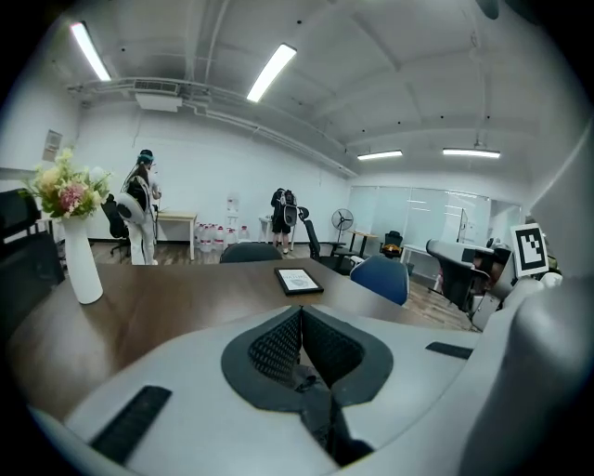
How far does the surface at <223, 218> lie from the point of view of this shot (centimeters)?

277.8 centimeters

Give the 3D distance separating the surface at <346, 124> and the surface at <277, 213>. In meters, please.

2.971 meters

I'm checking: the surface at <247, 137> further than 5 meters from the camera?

No

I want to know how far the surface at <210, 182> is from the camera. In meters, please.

2.474 meters

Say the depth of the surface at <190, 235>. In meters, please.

1.869 meters

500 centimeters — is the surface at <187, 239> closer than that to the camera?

Yes

